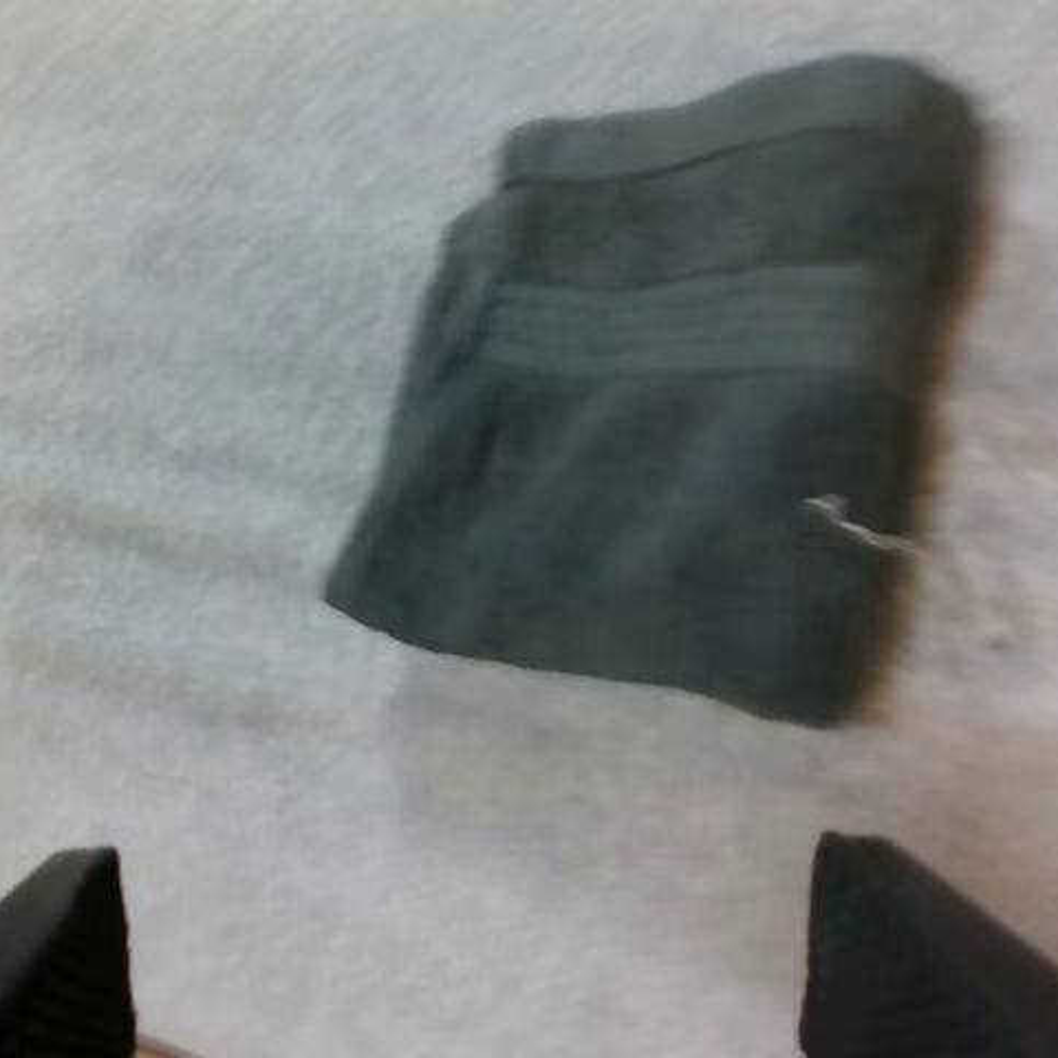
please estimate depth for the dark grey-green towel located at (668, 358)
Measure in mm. 373 mm
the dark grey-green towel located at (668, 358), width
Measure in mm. 148 mm
